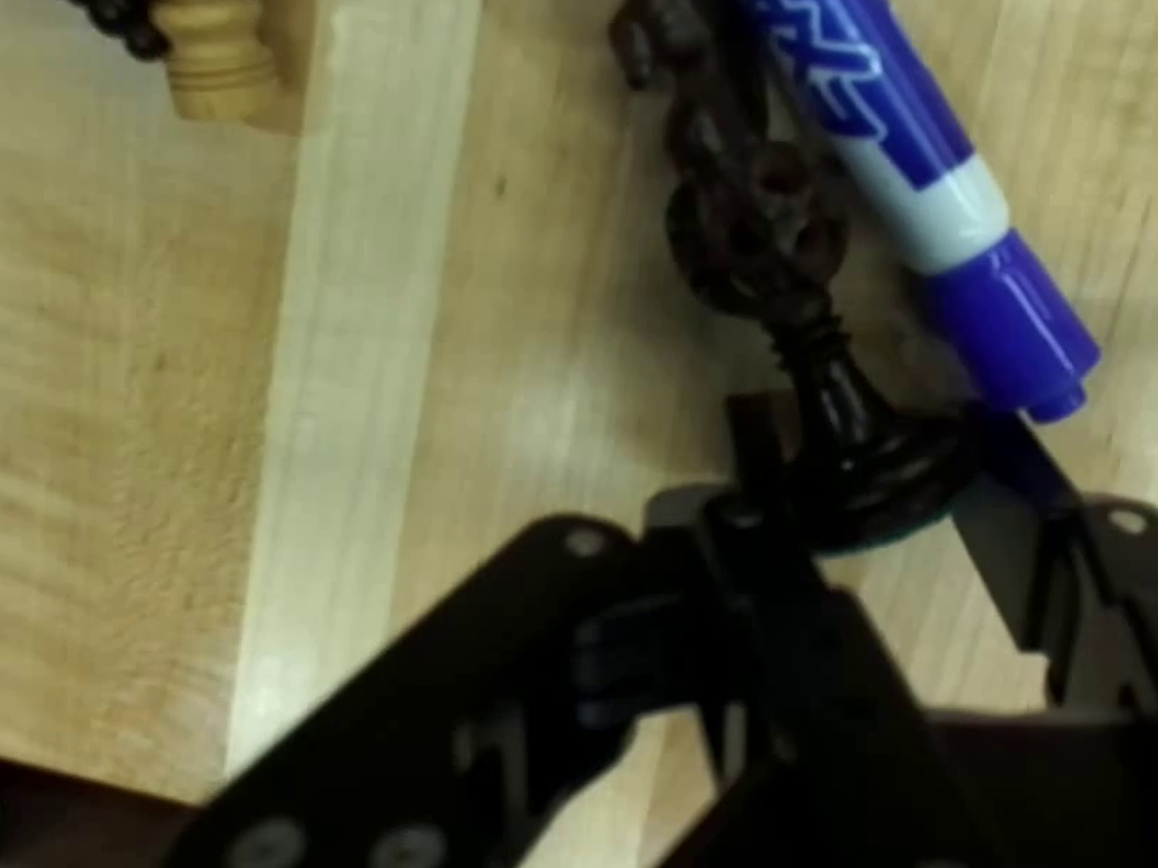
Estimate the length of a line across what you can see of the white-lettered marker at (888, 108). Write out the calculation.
Physical span ≈ 1.6 cm
Edge pixels: (833, 141), (935, 81)
Apparent span = √((935 − 833)² + (141 − 81)²) = 118 px
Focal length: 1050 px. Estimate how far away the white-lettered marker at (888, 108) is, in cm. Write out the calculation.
Distance from the camera = focal length × physical span ÷ apparent span = 1050 × 1.6 ÷ 118 = 14.2 cm
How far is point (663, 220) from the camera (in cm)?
16.7
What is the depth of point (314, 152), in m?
0.170
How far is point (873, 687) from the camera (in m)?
0.089
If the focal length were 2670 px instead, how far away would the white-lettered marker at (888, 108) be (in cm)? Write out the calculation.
Distance from the camera = focal length × physical span ÷ apparent span = 2670 × 1.6 ÷ 118 = 36.2 cm
